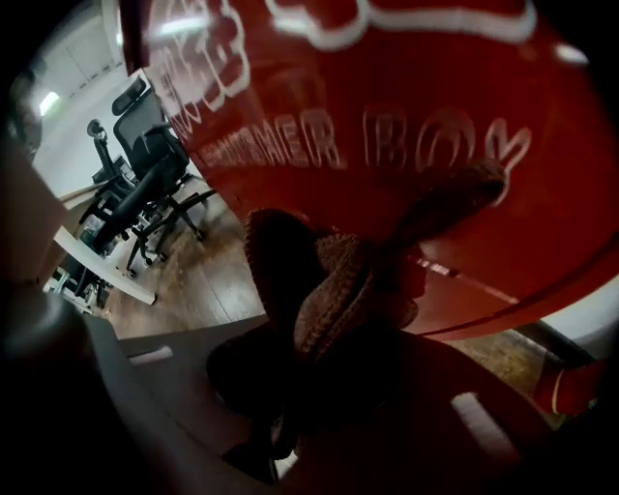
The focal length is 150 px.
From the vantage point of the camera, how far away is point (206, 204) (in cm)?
89.4

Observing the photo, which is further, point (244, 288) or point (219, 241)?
point (219, 241)

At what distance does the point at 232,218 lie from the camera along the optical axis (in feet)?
2.259

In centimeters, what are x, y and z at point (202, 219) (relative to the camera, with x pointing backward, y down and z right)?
(-78.0, -15.3, -65.9)

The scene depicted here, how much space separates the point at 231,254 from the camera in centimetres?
54.7

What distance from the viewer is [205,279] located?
50.9cm

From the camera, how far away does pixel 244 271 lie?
1.601ft

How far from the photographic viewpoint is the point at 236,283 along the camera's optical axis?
46.8cm

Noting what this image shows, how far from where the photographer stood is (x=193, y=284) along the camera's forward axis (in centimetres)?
50.8

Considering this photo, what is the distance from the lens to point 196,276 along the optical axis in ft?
1.742

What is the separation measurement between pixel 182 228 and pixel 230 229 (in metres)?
0.514

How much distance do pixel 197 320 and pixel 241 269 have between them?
250 mm

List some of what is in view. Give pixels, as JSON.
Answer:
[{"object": "box", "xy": [415, 127]}, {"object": "cloth", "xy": [329, 285]}]

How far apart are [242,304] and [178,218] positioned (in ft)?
2.467

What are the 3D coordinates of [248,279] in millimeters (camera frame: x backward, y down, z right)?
(-466, 119, -207)

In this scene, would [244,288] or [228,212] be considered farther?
[228,212]

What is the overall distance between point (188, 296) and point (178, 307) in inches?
2.71
